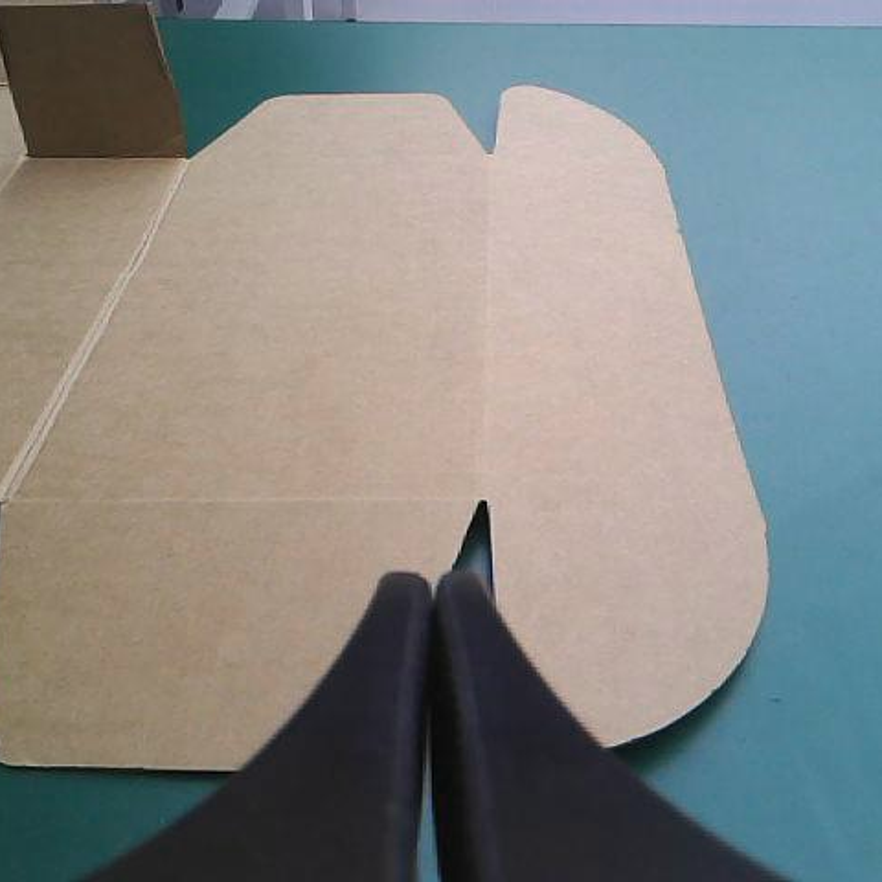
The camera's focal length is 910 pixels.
Operator: How far away from the fingertips is the flat lid near [386, 333]?
Robot: Something like 31 cm.
